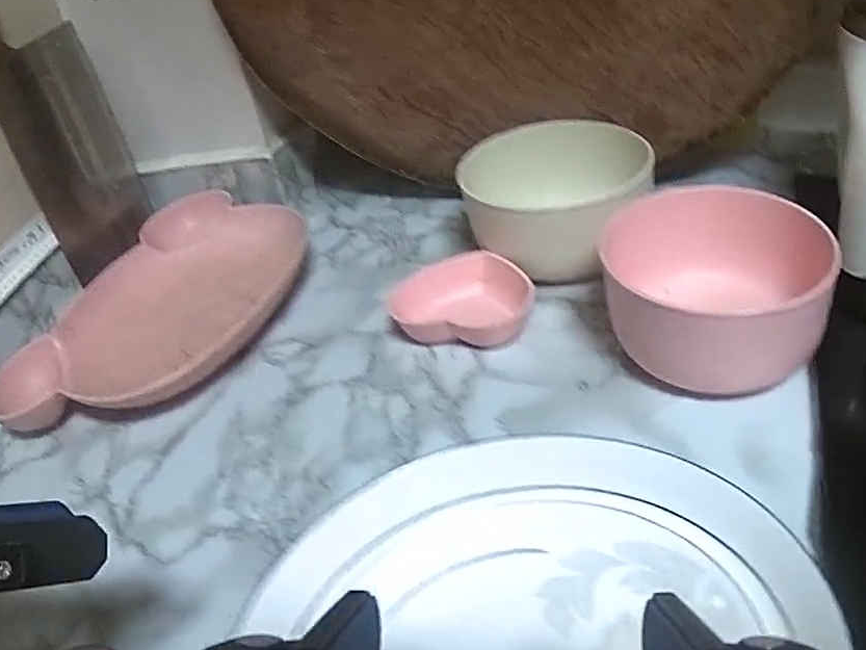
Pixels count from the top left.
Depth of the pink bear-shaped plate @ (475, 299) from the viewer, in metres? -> ~0.433 m
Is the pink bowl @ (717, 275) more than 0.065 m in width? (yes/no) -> yes
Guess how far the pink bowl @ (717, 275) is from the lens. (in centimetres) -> ~40.1 cm
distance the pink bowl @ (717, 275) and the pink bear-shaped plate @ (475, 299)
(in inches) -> ~5.3 in
